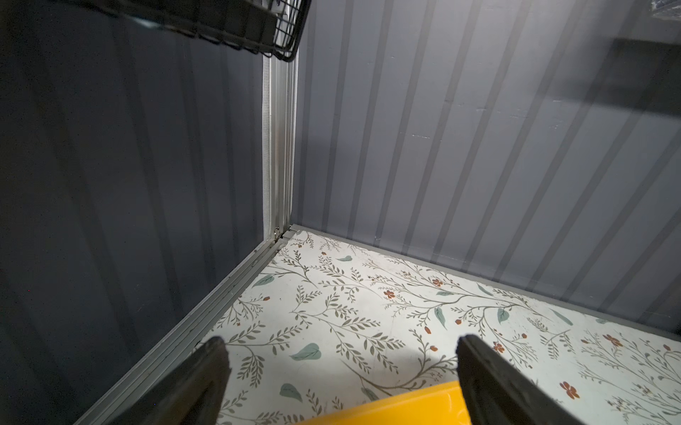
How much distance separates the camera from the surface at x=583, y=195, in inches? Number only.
13.9

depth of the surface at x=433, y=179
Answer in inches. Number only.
16.0

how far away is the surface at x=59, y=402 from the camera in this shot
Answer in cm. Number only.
19.8

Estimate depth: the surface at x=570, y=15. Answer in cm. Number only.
29.0

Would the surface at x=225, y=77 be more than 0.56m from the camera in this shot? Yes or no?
No.

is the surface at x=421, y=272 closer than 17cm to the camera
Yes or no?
No.

